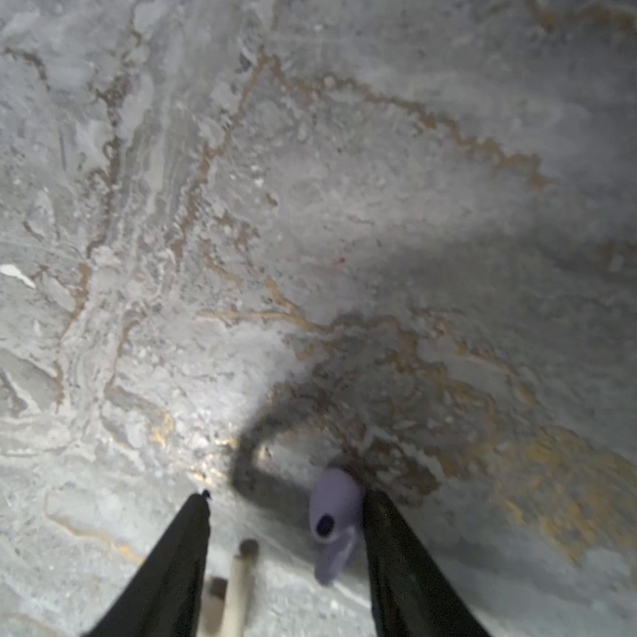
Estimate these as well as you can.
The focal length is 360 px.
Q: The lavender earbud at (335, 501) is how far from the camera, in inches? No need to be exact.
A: It's about 4 in away.
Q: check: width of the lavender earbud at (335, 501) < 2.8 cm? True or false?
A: true
